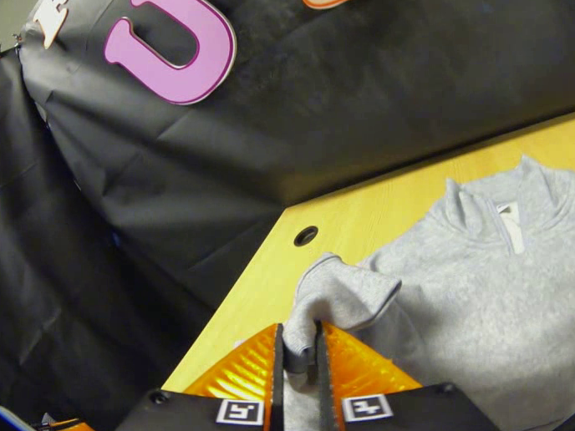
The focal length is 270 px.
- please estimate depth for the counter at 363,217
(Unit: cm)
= 40.8
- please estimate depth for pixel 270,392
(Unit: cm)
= 7.0
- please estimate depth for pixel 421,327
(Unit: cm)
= 19.6
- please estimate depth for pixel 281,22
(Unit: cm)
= 30.6
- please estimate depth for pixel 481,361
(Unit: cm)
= 13.2
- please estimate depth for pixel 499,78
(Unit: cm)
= 24.2
